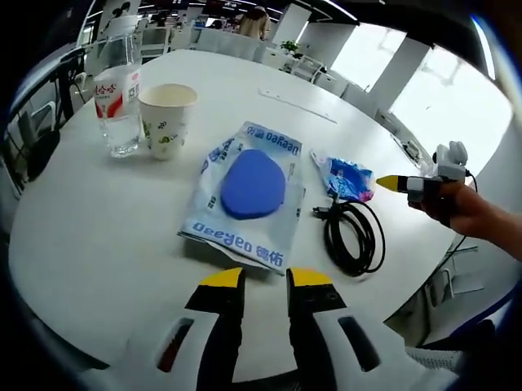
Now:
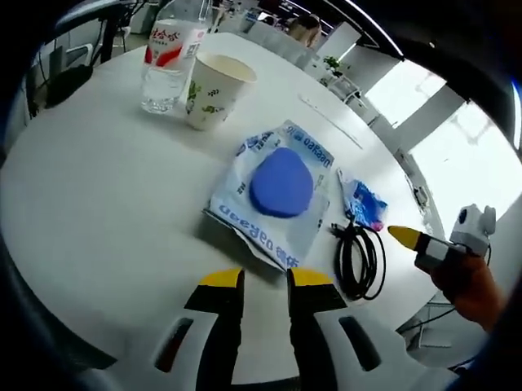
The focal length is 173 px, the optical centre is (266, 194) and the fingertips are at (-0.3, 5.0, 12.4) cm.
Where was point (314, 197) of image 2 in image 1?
[288, 188]
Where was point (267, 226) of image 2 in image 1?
[243, 230]
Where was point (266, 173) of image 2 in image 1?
[234, 181]
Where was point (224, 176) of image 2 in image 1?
[193, 196]
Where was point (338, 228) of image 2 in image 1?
[321, 211]
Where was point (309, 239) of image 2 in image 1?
[290, 230]
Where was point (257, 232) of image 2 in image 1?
[232, 239]
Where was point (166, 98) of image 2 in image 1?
[128, 141]
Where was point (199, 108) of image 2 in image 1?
[156, 142]
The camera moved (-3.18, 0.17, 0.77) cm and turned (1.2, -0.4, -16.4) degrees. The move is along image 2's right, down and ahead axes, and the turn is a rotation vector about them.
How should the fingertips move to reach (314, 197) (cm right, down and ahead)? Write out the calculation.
Same point in image 1: (288, 188)
Lens distortion: small
Corrected for the turn = (288, 188) rotated by (-1.2, 0.4, 16.4) degrees = (289, 198)
Disparity in x = 289 - 314 = -25 px
Pixels from centre = 289 - 266 = 23 px
Depth = (focal length · move right - pixels from centre · move ahead) / disparity = (173 · (-3.18) - 23 · 0.77) / (-25) = (-550.14 - 17.71) / (-25) = -567.85 / (-25) = 22.7 cm
Right of the camera ≈ 6.5 cm
Down from the camera ≈ 0.5 cm
From the fingertips = (right, down, depth) - fingertips = (6.5, 0.5, 22.7) - (-0.3, 5.0, 12.4) = (6.8, -4.5, 10.3) cm
If I closed now, would that point be between the fingertips? no
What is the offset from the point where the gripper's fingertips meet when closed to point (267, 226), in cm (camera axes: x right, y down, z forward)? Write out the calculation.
Same point in image 1: (243, 230)
Lens distortion: small
Corrected for the turn = (243, 230) rotated by (-1.2, 0.4, 16.4) degrees = (234, 226)
Disparity in x = 234 - 267 = -33 px
Pixels from centre = 234 - 266 = -32 px
Depth = (focal length · move right - pixels from centre · move ahead) / disparity = (173 · (-3.18) - (-32) · 0.77) / (-33) = (-550.14 - (-24.64)) / (-33) = -525.5 / (-33) = 15.9 cm
Right of the camera = (x - centre x) · depth / focal length = (267 - 266) · 15.9 / 173 = 0.1 cm
Down from the camera = (y - centre y) · depth / focal length = (226 - 194) · 15.9 / 173 = 2.9 cm
From the fingertips = (right, down, depth) - fingertips = (0.1, 2.9, 15.9) - (-0.3, 5.0, 12.4) = (0.4, -2.1, 3.5) cm
If I closed now, would that point be between the fingertips? no
